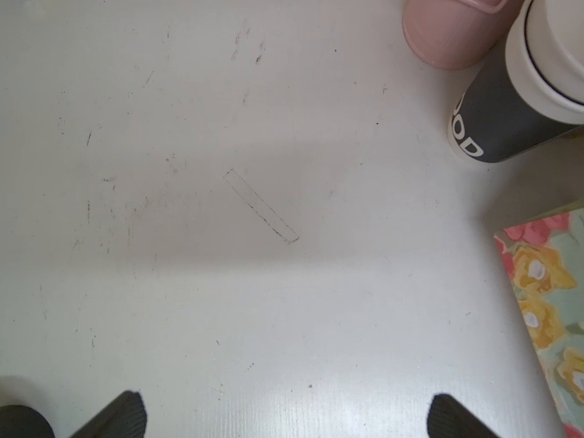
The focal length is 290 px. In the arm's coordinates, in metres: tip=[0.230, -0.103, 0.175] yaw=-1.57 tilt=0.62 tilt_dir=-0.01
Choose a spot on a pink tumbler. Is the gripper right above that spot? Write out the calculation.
Pink tumbler: pixel (458, 16)
Going straight down, the gripper lands at: (285, 336)
Offset right in the picture ~ 0.138 m
Offset up in the picture ~ 0.238 m
Picture right, in the arm's axes = (cos(yaw), sin(yaw)) = (cos(-1.57), sin(-1.57)) = (0.001, -1.000)
Picture up, in the arm's axes = (-sin(yaw), cos(yaw)) = (1.000, 0.001)
Move = offset right * picture right + offset up * picture up = 0.138 * (0.001, -1.000) + 0.238 * (1.000, 0.001) = (0.238, -0.138) m
New position = tip + move = (0.230, -0.103) + (0.238, -0.138) = (0.468, -0.241) m
Length of the move = sqrt(0.238**2 + (-0.138)**2) = 0.275 m
Lined up (within 0.02 m)? 0.275 >= 0.02, so no
